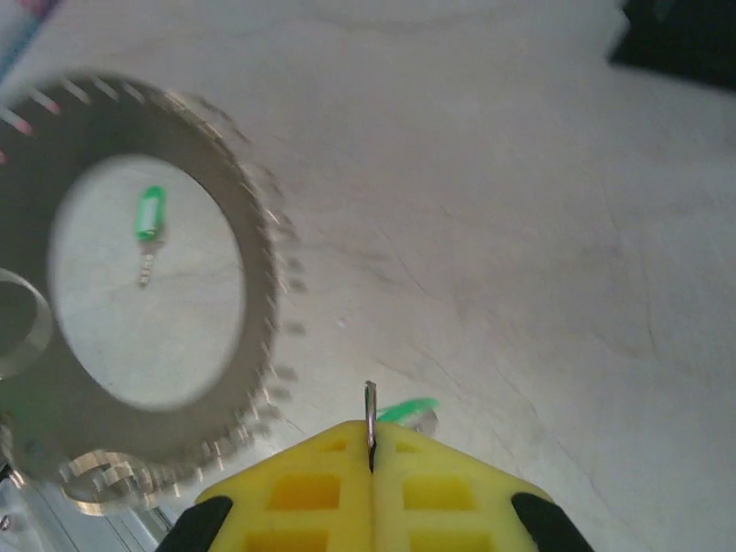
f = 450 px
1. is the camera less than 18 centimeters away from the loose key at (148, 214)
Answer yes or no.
no
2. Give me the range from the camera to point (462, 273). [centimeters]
26.8 centimeters
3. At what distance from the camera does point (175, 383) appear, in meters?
0.314 meters
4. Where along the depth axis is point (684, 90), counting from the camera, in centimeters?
25.3 centimeters
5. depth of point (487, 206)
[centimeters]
27.4 centimeters
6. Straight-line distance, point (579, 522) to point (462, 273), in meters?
0.139 meters
